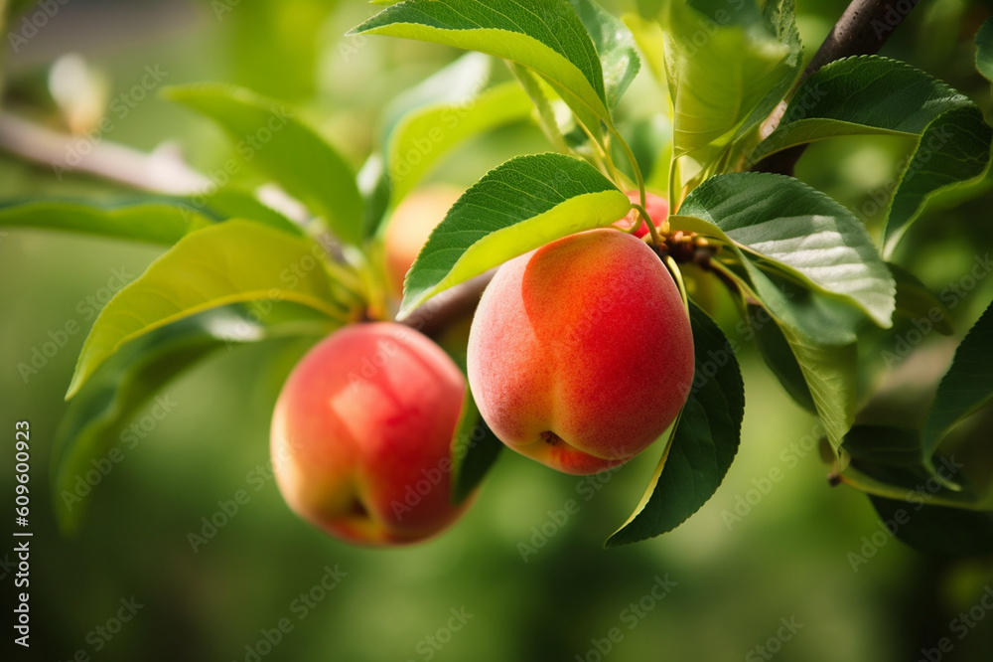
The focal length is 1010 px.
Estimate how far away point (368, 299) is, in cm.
41.7
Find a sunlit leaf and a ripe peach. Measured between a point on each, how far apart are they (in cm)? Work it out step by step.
Sunlit leaf: pixel (210, 284), depth ≈ 33.4 cm
Ripe peach: pixel (581, 352), depth ≈ 25.4 cm
Gap in the image plane ≈ 11.8 cm
Depth gap = 33.4 − 25.4 = 8.0 cm
Distance = √(gap in the image plane² + depth gap²) = √(11.8² + 8.0²) = 14.3 cm
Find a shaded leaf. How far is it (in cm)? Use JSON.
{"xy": [693, 440], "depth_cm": 28.7}
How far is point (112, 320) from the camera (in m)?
0.296
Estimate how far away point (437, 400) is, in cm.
36.0
